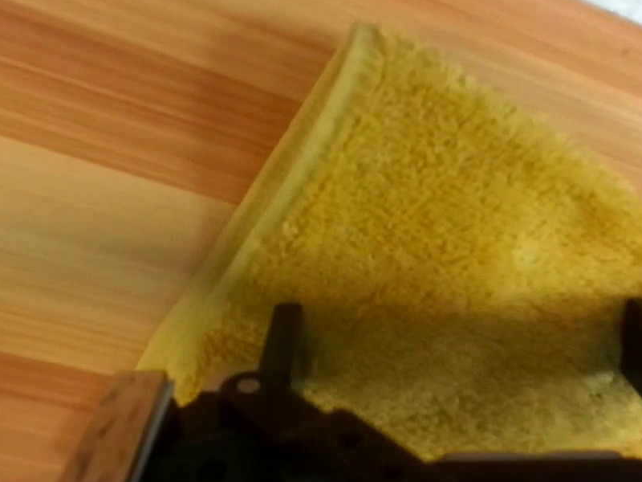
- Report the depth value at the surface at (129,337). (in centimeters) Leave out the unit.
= 16.7
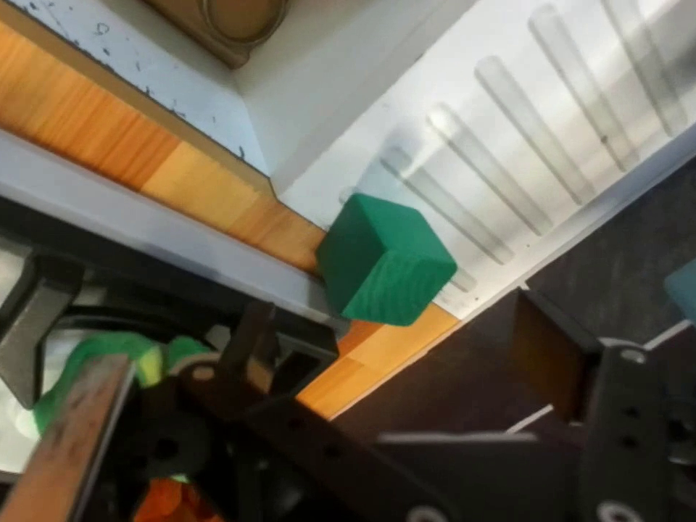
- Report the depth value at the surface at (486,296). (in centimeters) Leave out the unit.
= 22.8
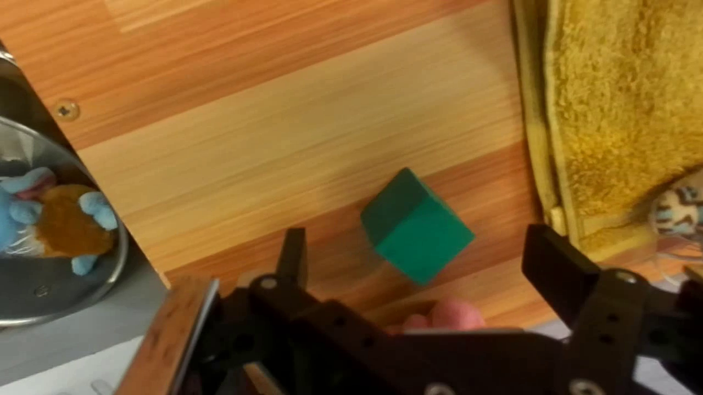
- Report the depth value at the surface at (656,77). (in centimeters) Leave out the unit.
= 15.1
